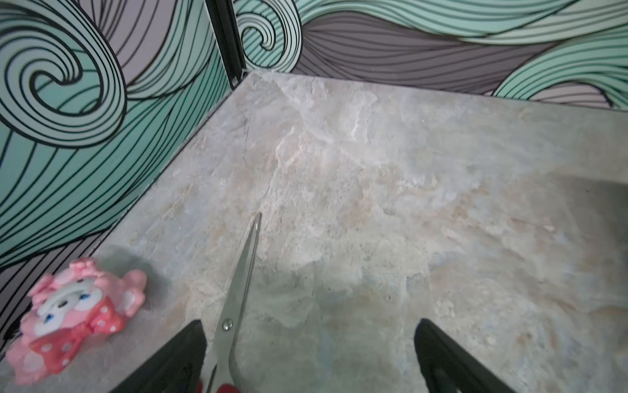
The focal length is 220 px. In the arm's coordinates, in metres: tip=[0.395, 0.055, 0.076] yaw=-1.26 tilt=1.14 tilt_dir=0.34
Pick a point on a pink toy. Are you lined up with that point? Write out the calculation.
Pink toy: at (74, 313)
Where the gripper would land if it went straight down: (313, 352)
Offset right in the picture ≈ -0.140 m
Offset up in the picture ≈ 0.016 m
Picture right, in the arm's axes = (cos(yaw), sin(yaw)) = (cos(-1.26), sin(-1.26)) = (0.306, -0.952)
Picture up, in the arm's axes = (-sin(yaw), cos(yaw)) = (0.952, 0.306)
Move = offset right * picture right + offset up * picture up = -0.140 * (0.306, -0.952) + 0.016 * (0.952, 0.306) = (-0.028, 0.138) m
Goal = tip + move = (0.395, 0.055) + (-0.028, 0.138) = (0.367, 0.193) m
Distance to move = sqrt((-0.028)^2 + 0.138^2) = 0.141 m
Lined up (within 0.02 m)? 0.141 >= 0.02, so no
